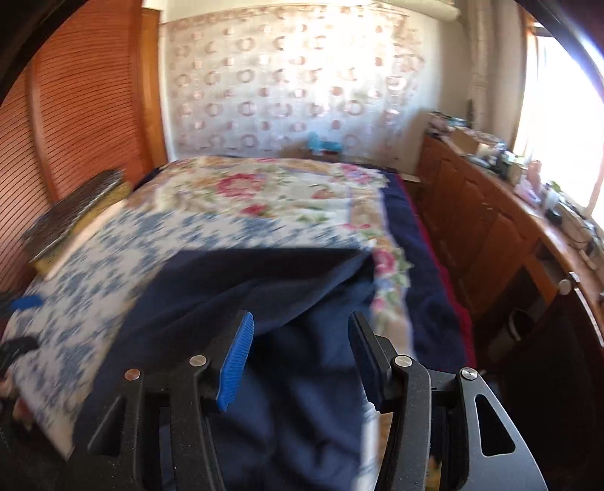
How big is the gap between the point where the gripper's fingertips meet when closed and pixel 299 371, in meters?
0.08

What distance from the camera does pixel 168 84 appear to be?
1.40 m

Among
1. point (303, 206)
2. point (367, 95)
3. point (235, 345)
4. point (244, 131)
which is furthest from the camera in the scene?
point (244, 131)

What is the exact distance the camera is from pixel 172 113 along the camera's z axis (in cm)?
160.1

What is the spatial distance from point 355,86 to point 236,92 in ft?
3.05

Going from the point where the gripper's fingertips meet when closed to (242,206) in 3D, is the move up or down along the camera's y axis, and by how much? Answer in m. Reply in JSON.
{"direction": "up", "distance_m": 0.246}

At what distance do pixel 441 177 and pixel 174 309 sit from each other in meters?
1.69

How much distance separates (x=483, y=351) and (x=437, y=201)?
1.03m

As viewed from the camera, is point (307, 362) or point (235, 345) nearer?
point (235, 345)

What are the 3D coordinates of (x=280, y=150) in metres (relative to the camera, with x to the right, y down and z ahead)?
(-0.169, -0.913, 1.804)

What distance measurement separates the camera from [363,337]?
0.304 ft

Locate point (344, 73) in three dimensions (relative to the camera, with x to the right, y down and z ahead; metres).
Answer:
(0.315, -1.367, 1.310)

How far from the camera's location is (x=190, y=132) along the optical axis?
1732mm

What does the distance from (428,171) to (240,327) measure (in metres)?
1.88

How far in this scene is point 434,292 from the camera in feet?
1.92

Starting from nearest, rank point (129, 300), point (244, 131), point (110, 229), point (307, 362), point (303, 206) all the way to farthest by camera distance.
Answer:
1. point (307, 362)
2. point (129, 300)
3. point (110, 229)
4. point (303, 206)
5. point (244, 131)

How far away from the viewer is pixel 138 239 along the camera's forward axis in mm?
306

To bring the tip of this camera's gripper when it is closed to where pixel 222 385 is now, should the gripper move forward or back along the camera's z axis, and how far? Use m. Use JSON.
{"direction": "back", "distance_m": 0.062}

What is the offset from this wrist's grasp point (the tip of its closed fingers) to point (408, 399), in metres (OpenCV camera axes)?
(0.031, 0.005, -0.073)

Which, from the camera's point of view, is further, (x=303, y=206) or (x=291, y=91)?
(x=291, y=91)

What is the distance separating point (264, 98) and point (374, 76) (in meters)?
0.86

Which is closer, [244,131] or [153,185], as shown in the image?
[153,185]

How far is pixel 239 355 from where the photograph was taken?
0.09 m

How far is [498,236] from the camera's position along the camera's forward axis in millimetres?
810

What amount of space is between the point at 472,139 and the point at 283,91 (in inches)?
54.34

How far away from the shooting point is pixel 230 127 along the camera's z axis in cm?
169.1

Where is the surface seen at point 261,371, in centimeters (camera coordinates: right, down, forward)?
(-3.3, 9.4, 18.4)
